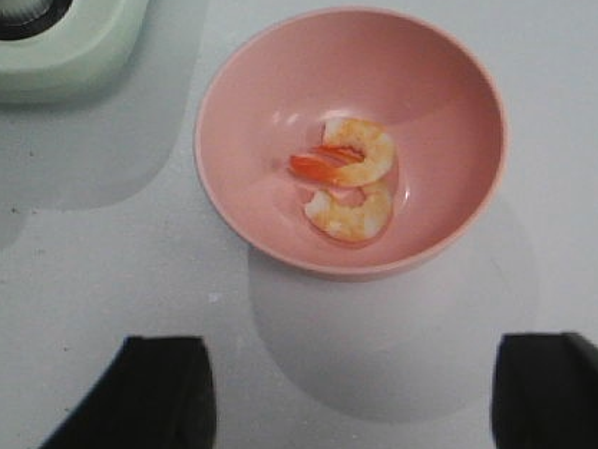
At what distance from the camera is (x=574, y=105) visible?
0.365 meters

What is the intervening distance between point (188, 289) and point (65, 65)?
0.118 meters

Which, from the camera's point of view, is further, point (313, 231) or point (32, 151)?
point (32, 151)

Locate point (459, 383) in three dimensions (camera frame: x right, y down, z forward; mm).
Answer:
(71, 70, 310)

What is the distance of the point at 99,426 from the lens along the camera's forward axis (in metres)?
0.087

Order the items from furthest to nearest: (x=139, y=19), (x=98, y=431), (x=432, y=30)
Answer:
(x=139, y=19), (x=432, y=30), (x=98, y=431)

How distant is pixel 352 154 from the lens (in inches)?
13.66

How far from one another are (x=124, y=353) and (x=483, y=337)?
0.800 feet

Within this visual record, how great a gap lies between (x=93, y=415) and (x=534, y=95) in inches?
13.06

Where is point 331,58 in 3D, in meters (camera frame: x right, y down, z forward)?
(0.016, -0.081, 0.342)

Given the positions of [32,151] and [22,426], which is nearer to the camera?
[22,426]

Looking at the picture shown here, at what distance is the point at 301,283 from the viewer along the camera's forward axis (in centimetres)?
33.6

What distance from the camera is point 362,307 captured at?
1.078ft

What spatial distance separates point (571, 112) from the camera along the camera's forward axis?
1.193ft

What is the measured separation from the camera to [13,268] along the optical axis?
35.3cm

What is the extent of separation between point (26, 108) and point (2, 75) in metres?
0.060

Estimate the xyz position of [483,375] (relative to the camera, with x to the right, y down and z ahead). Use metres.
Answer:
(0.081, 0.066, 0.310)

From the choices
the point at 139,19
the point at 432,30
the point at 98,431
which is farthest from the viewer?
the point at 139,19

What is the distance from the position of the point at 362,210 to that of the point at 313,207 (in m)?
0.023

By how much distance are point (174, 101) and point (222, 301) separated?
120 mm

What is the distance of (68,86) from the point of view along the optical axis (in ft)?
1.134

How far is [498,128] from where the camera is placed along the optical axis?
30.0cm
